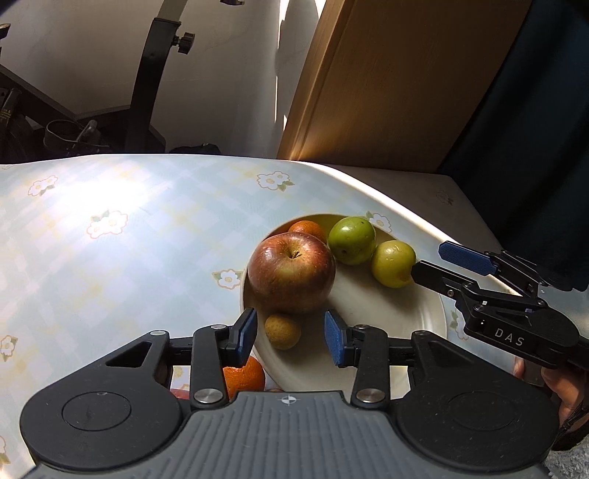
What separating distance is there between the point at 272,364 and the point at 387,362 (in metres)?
0.12

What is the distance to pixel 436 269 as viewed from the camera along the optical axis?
0.598 ft

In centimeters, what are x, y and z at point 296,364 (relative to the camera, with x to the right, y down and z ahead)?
(0.1, 8.7, 19.8)

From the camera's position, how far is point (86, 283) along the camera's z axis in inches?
7.39

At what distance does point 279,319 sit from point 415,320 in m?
0.14

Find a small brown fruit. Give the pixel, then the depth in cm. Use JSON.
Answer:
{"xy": [282, 331], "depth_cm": 19.1}

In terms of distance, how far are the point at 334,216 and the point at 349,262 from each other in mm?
50

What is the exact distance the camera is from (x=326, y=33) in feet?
0.85

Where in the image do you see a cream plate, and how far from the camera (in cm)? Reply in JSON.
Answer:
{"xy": [390, 313], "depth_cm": 24.9}

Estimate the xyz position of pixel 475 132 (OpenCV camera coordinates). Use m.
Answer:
(0.352, -0.232, 0.413)

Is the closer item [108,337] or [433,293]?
[108,337]

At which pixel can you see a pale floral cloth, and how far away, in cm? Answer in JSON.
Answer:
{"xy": [110, 228], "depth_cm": 22.6}

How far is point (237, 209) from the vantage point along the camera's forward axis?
0.934 ft

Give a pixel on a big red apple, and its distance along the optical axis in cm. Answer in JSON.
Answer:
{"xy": [291, 273], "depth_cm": 18.4}

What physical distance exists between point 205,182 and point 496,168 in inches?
20.93

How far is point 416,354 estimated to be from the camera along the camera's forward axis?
0.08m

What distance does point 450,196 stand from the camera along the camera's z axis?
1.453 ft

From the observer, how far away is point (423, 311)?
0.826 feet

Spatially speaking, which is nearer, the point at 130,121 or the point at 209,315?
the point at 209,315

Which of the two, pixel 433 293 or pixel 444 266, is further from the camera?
pixel 444 266

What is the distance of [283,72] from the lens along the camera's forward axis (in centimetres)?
43.2
